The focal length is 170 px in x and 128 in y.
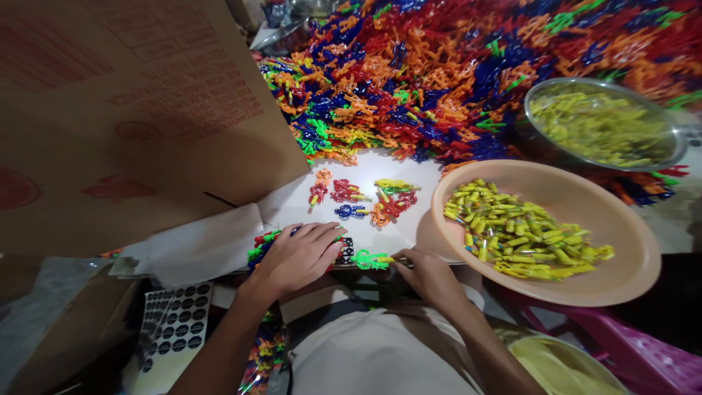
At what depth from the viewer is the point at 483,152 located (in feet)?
1.551

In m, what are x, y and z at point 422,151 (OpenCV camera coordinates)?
(0.251, -0.204, 0.560)

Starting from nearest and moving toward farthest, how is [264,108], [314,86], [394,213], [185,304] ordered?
[264,108] < [394,213] < [185,304] < [314,86]

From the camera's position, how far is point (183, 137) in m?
0.276

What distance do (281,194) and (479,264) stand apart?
505mm

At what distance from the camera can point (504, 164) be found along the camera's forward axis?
1.277ft

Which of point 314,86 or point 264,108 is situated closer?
point 264,108

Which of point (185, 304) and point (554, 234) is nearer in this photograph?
point (554, 234)

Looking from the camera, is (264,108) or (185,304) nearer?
(264,108)

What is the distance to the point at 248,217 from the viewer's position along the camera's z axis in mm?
449

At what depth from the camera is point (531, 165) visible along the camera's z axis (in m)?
0.382

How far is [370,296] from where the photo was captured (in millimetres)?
859

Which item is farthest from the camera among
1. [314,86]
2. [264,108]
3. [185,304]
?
[314,86]

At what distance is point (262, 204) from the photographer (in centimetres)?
50.2

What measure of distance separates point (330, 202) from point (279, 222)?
15.5 cm

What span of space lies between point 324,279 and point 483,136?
720 mm

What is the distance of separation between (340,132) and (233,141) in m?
0.308

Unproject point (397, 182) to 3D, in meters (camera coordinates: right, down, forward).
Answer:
(0.148, -0.058, 0.491)

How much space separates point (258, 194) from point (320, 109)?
0.392m

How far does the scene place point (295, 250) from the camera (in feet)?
0.889

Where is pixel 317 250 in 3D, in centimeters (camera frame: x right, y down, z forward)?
(-4.4, 11.2, 27.7)

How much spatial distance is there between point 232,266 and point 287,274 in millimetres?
247

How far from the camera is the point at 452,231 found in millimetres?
399
